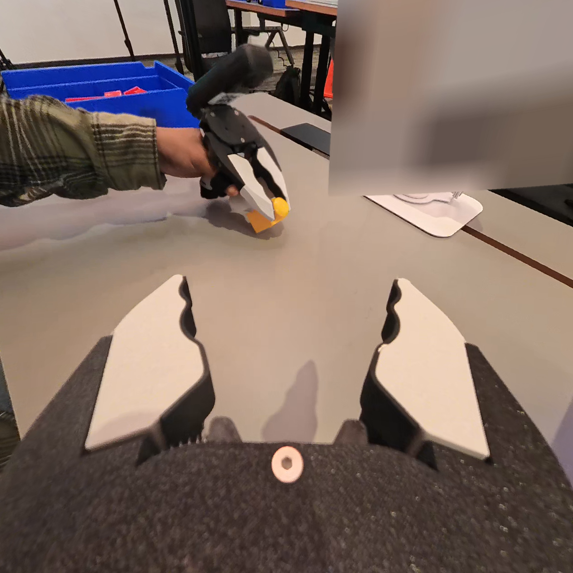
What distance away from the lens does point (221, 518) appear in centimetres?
4.2

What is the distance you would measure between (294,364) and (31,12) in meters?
5.51

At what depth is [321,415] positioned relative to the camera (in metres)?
0.23

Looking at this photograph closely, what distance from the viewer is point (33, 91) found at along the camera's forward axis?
0.49 m

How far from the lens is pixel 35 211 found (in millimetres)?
385

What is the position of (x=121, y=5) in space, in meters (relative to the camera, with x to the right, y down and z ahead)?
(-2.230, -3.830, 3.526)

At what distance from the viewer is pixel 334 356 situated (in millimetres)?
262

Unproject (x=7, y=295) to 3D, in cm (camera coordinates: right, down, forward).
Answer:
(-31.5, 1.1, 28.9)

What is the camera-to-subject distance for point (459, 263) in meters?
0.36

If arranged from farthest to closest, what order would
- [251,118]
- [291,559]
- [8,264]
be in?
[251,118]
[8,264]
[291,559]

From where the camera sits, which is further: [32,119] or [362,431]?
[32,119]

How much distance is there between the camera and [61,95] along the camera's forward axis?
518 millimetres

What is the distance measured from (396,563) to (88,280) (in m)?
0.38

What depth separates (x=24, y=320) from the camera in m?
0.27

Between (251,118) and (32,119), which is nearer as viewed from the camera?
(32,119)

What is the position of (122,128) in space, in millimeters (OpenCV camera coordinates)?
(-180, -174, 284)

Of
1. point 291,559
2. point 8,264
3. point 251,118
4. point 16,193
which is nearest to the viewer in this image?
point 291,559

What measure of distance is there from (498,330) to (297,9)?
8.386 feet

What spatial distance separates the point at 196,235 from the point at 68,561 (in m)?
0.37

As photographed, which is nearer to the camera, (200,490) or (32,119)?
(200,490)

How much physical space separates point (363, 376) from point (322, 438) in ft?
0.24

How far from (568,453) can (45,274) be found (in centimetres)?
57.3

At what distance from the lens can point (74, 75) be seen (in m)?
0.51
